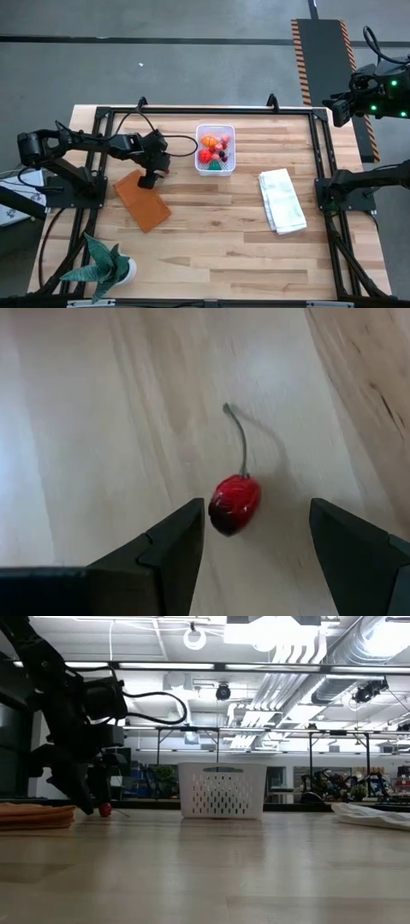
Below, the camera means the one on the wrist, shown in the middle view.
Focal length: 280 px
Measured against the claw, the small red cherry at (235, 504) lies left.
